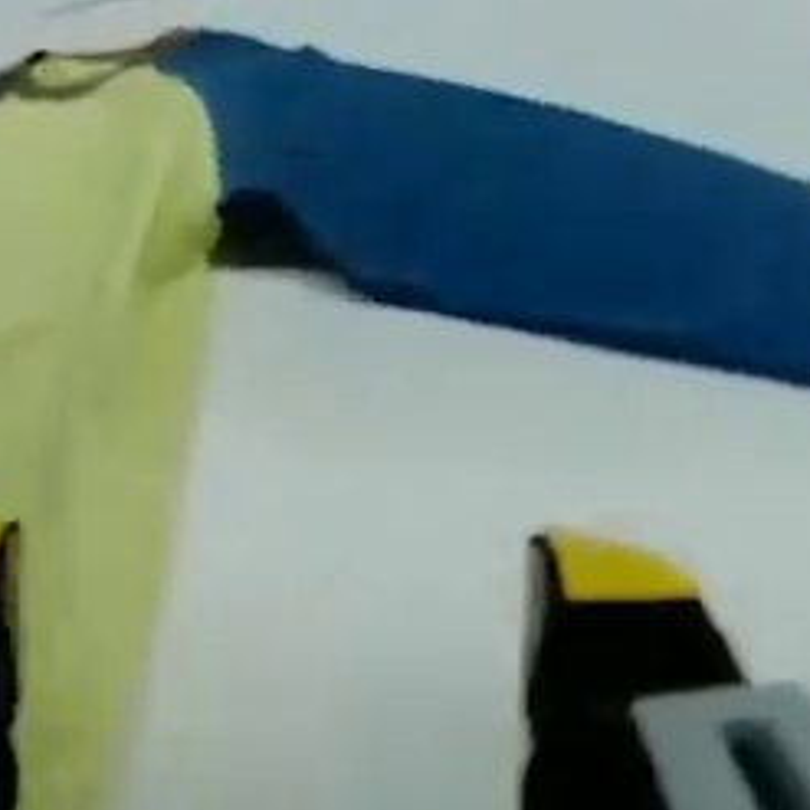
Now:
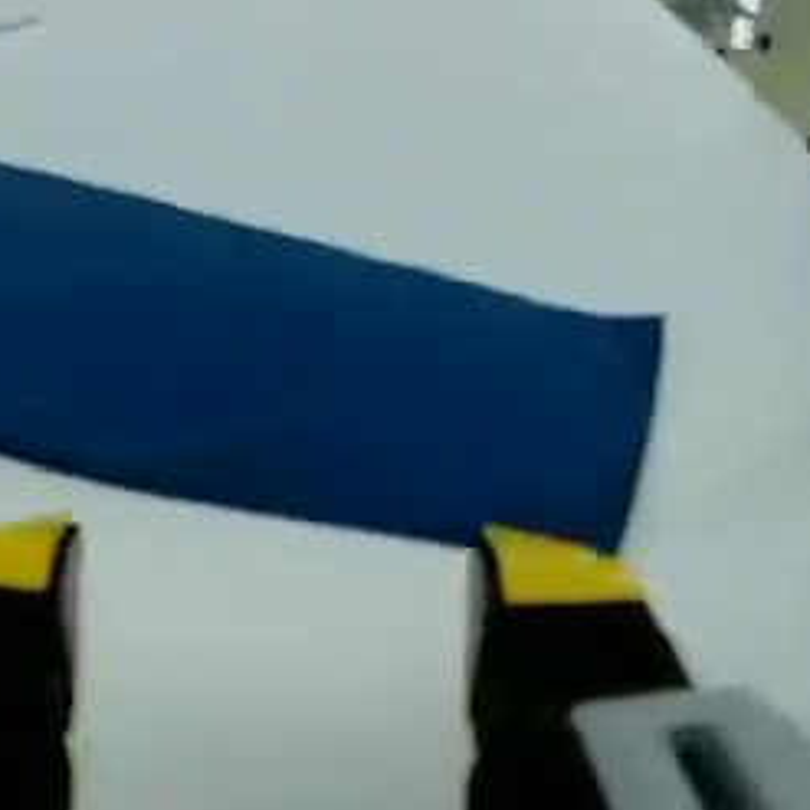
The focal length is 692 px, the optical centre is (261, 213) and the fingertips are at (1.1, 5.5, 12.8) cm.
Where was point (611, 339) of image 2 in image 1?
out of view
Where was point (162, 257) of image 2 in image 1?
[590, 155]
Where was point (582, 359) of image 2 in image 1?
out of view
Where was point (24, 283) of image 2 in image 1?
[471, 173]
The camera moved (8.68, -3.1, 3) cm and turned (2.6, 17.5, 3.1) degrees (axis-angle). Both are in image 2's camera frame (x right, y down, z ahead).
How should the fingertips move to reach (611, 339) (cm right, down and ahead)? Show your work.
Same point in image 1: out of view, so can't triangulate
Depth by eye ~ 20.0 cm
Right of the camera ~ 11.3 cm
Down from the camera ~ 4.1 cm
Offset = (right, down, depth) - fingertips = (11.3, 4.1, 20.0) - (1.1, 5.5, 12.8) = (10.2, -1.4, 7.2) cm
Would closing now pinch that exact spot? no
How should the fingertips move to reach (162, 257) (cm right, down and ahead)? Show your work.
Same point in image 1: (590, 155)
Lens distortion: too large to triangulate
Depth by eye ~ 25.3 cm
Right of the camera = (x - centre x) * depth / focal length = (162 - 261) * 25.3 / 692 = -3.6 cm
Down from the camera = (y - centre y) * depth / focal length = (257 - 213) * 25.3 / 692 = 1.6 cm
Offset = (right, down, depth) - fingertips = (-3.6, 1.6, 25.3) - (1.1, 5.5, 12.8) = (-4.7, -3.9, 12.5) cm
Would closing now pinch that exact spot? no
